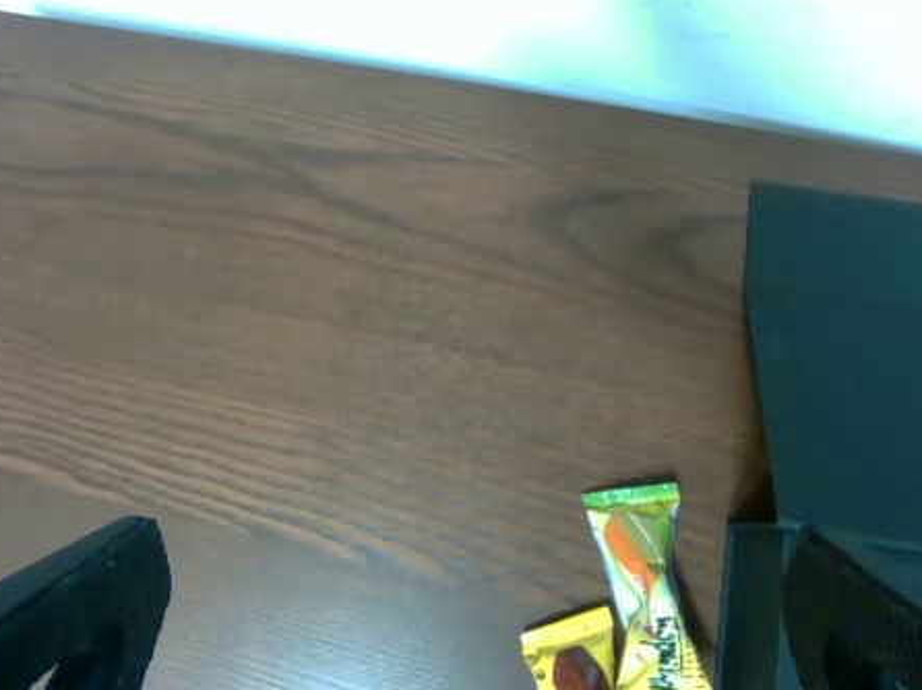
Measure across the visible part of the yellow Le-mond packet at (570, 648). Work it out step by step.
Actual size ≈ 5.1 cm
Endpoints: (524, 648), (612, 648)
Size in the image = 612 − 524 = 88 px
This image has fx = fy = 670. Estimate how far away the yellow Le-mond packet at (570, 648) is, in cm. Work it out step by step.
Distance from the camera = focal length × actual size / size in the image = 670 × 5.1 / 88 = 38.8 cm
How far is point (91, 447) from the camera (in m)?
0.450
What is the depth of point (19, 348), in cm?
47.3
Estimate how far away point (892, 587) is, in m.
0.073
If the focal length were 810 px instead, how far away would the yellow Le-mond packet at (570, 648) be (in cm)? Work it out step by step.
Distance from the camera = focal length × actual size / size in the image = 810 × 5.1 / 88 = 46.9 cm
